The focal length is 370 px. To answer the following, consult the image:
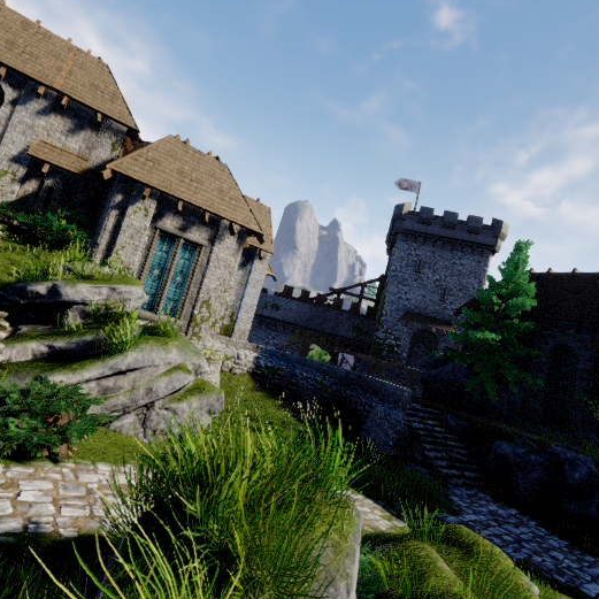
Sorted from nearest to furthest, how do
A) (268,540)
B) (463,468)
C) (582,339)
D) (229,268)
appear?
1. (268,540)
2. (463,468)
3. (229,268)
4. (582,339)

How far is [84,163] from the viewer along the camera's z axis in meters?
16.2

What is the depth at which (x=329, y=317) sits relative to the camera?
41806 millimetres

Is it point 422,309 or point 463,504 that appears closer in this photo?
point 463,504

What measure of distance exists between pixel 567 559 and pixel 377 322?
30.8m

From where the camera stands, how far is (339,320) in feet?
137

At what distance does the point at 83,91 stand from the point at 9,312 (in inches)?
465

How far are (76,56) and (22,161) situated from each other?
601 cm

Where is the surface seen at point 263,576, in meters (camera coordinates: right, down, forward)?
(-0.27, 2.07, 2.88)

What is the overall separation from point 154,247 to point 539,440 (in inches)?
671

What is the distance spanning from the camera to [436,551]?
19.9 ft

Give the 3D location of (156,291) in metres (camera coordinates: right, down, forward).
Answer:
(-6.08, -0.38, 15.74)

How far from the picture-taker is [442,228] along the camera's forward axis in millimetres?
39186

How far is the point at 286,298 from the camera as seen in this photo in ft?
142

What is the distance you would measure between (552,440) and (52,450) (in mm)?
17985

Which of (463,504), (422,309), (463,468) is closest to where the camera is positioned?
(463,504)

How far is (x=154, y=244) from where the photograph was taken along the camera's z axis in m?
15.4

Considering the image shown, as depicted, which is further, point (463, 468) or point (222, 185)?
point (222, 185)

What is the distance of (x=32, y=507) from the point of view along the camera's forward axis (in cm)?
489

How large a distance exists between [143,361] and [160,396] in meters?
0.92

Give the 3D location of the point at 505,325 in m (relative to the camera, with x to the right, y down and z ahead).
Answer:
(10.79, 1.34, 19.33)

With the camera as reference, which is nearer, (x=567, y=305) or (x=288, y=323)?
(x=567, y=305)

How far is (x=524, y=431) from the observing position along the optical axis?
659 inches
